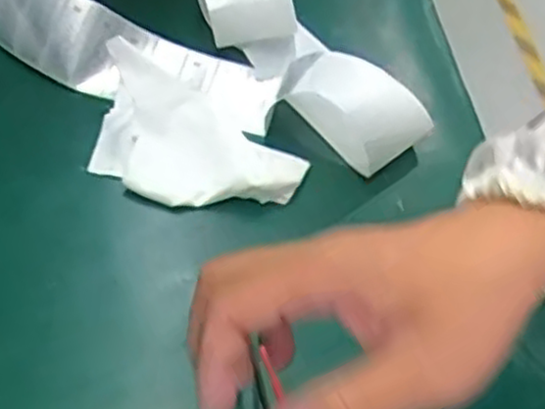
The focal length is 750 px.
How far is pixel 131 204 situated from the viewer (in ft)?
1.76

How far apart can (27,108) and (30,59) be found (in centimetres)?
4.8

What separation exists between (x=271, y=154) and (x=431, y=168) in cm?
12.1

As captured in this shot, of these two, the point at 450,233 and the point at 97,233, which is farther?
the point at 97,233

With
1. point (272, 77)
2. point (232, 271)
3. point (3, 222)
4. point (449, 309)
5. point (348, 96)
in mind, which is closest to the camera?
point (449, 309)

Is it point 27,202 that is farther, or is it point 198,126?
point 198,126

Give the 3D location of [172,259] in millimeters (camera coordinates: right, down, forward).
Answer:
(-70, 38, 515)

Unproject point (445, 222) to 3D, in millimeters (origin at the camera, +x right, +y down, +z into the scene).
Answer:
(68, 7, 302)

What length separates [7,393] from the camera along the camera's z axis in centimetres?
43.0

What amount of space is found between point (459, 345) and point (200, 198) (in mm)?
292

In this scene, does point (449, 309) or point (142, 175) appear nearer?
point (449, 309)

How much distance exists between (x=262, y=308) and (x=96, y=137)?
0.32m

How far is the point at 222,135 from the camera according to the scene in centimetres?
57.7

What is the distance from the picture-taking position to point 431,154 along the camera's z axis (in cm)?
58.2

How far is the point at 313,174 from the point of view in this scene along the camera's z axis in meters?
0.56

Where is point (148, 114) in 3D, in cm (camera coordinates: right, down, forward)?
(-9.5, -6.9, 57.2)

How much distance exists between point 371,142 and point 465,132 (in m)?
0.09

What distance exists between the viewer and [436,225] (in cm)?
30.2

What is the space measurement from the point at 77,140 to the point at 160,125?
63mm

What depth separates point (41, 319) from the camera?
0.47 m

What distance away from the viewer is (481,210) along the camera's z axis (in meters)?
0.30

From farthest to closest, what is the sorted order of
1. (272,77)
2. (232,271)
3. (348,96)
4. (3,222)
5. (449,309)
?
(272,77), (348,96), (3,222), (232,271), (449,309)

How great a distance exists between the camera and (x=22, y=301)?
471 millimetres
